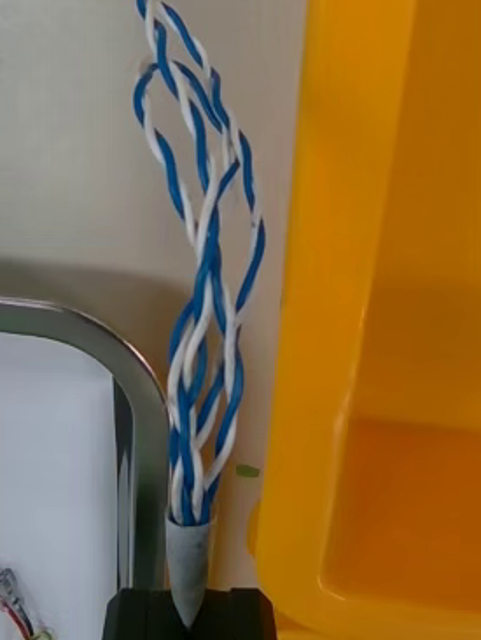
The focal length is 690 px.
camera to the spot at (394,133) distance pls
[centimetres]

11.6

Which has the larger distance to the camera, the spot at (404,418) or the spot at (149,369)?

spot at (404,418)

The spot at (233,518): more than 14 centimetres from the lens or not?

Yes

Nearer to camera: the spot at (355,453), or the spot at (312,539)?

spot at (312,539)

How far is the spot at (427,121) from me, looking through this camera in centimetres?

17.9

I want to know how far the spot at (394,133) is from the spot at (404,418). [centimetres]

12.8

